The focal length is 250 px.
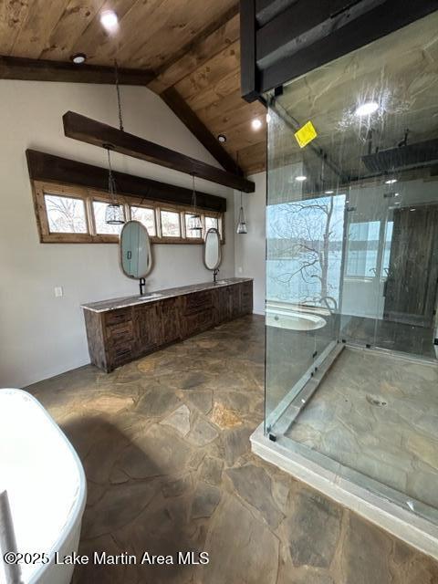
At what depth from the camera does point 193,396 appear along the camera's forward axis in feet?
8.23

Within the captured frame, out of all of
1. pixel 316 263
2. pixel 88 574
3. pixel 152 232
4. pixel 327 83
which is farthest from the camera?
pixel 152 232

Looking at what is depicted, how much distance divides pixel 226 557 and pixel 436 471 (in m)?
1.39

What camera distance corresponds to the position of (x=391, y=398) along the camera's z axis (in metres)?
2.28

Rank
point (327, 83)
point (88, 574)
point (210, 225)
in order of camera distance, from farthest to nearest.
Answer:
point (210, 225) > point (327, 83) > point (88, 574)

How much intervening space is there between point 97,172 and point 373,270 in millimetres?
4137

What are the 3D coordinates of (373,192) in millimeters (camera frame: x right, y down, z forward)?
(2199, -1421, 3490)

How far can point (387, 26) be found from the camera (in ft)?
3.60

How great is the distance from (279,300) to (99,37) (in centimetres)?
305

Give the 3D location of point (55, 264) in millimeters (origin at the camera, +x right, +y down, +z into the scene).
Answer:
(-1947, -331, 2918)

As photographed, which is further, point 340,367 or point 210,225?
point 210,225

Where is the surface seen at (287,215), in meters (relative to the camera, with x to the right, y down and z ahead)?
(0.56, -0.62, 1.99)

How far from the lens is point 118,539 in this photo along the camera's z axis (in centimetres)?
130

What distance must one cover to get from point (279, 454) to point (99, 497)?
1183 millimetres

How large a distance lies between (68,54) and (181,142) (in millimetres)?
1886

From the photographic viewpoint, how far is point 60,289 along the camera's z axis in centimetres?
298

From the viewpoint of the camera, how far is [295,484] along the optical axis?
1559 millimetres

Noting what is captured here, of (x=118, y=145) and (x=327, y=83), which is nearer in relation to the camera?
(x=327, y=83)

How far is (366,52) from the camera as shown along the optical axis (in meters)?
1.41

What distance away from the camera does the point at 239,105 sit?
12.1 feet

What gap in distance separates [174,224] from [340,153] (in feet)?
8.63

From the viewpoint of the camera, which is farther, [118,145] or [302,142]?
[118,145]

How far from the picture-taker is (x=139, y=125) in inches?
140
